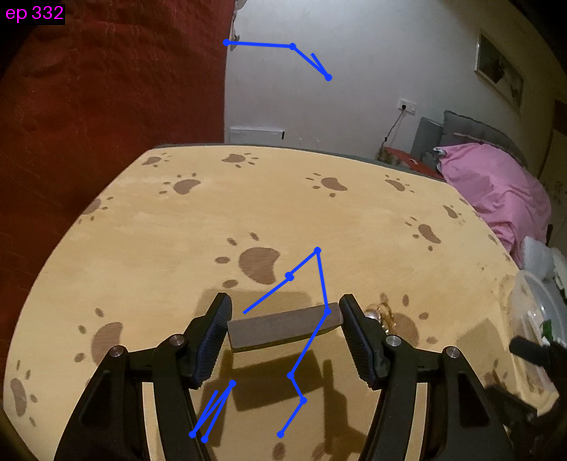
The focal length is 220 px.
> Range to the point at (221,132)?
52.9 in.
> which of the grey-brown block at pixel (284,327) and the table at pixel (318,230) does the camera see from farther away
The table.
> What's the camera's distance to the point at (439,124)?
49.9 in.
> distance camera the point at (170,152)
14.8 in.
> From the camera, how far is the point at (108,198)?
9.8 in.
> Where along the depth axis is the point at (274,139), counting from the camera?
59.6 in.
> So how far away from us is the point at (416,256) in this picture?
9.2 in.
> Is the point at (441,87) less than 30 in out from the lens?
Nope.
